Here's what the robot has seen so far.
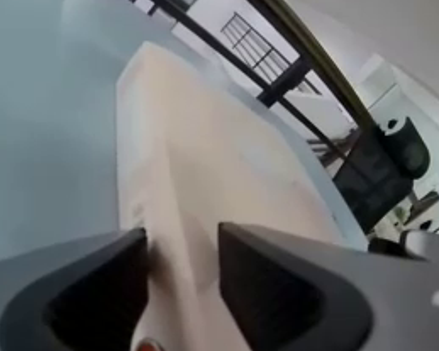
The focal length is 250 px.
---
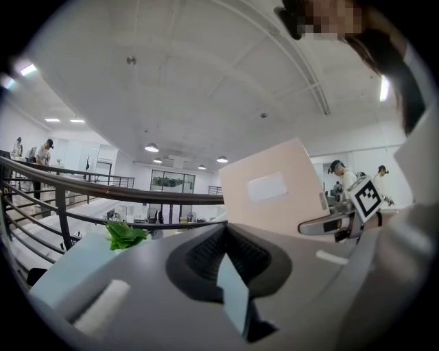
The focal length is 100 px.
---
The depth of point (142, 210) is five thousand one hundred ninety-four millimetres.
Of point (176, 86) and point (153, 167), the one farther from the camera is point (153, 167).
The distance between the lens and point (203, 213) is six thousand five hundred thirty-nine millimetres.
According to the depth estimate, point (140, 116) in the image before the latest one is one hundred fifty-five millimetres from the camera.
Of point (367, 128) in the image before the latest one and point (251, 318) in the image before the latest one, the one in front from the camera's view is point (251, 318) in the image before the latest one.
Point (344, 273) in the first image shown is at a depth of seventy millimetres.
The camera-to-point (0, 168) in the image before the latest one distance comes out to one hundred nine millimetres.
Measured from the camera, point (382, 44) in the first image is three thousand five hundred seventy-seven millimetres away.
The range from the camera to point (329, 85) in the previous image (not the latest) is nine hundred thirty millimetres.
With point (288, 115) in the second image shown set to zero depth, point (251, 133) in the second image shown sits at one thousand three hundred twenty millimetres.
